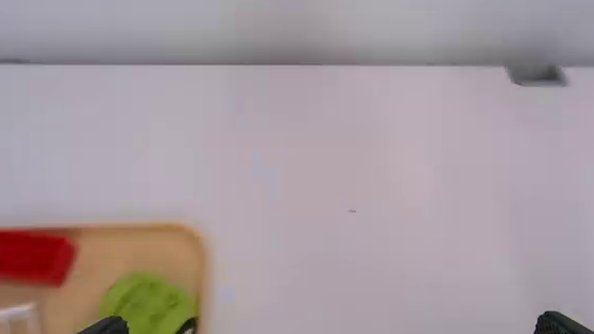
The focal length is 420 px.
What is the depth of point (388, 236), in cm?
35.1
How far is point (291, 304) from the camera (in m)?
0.315
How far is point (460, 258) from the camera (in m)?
0.345
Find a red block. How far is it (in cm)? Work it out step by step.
Position in the image: (21, 257)
Opposite edges: (23, 282), (28, 231)
Size in pixels = √((28 - 23)² + (282 - 231)²) = 51 px
Physical size ≈ 3.6 cm
Depth = focal length × physical size / size in pixels = 420 × 3.6 / 51 = 29.6 cm
